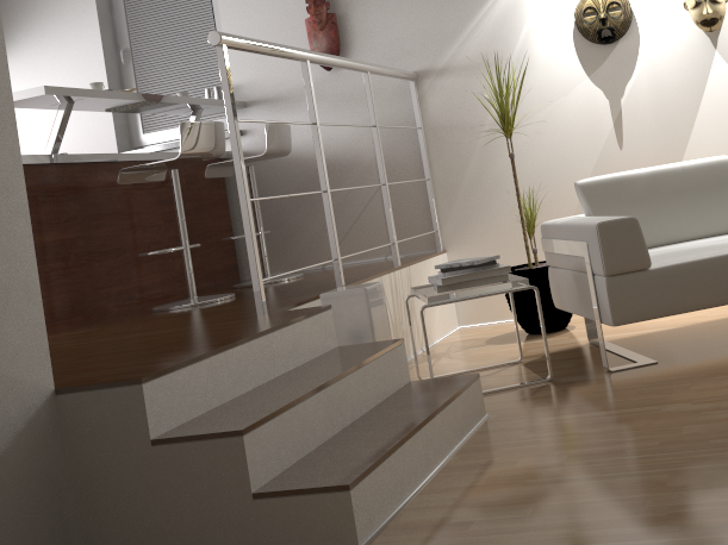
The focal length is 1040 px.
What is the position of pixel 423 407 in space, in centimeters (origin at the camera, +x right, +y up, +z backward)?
(18, -40, -322)

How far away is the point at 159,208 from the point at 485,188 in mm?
1788

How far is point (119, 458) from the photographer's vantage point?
8.92 feet

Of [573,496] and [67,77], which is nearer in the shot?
[573,496]

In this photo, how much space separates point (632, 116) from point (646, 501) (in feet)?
11.4

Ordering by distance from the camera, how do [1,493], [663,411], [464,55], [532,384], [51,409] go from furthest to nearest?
[464,55]
[532,384]
[663,411]
[51,409]
[1,493]

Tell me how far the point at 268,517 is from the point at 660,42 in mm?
3832

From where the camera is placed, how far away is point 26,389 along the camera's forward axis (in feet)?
8.76

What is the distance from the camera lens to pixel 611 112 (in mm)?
5577

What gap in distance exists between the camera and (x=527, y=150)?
577cm

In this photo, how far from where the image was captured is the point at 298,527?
8.42 ft

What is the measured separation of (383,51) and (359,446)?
3.59m

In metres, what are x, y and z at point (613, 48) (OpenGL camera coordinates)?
(1.36, 1.22, -5.53)

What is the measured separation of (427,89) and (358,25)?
1.89 ft

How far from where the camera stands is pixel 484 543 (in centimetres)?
239

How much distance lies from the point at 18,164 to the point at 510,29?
3618 millimetres

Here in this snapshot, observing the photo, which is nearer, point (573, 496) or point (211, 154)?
point (573, 496)

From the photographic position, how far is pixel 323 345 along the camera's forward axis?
3.68m

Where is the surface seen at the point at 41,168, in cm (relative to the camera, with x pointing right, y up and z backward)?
(-144, 48, -482)

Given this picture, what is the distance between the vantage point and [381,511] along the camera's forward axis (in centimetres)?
267

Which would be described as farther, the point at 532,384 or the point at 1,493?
the point at 532,384

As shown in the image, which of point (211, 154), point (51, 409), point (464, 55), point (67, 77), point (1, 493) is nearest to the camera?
point (1, 493)

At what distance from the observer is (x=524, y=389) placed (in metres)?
3.97
